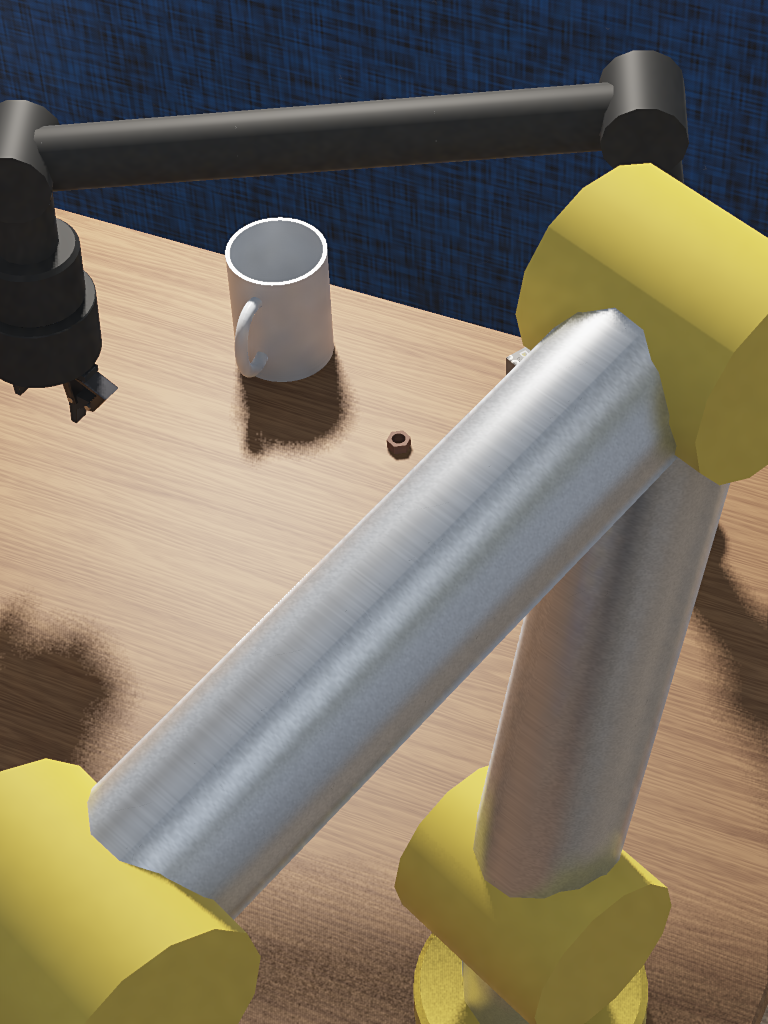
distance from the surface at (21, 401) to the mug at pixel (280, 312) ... 0.22 metres
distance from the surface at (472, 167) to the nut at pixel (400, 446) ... 0.52 metres
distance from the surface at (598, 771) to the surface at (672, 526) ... 0.17 metres
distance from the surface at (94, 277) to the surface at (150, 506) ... 0.27 metres
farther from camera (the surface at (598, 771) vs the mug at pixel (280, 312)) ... the mug at pixel (280, 312)
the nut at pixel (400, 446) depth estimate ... 1.81 metres
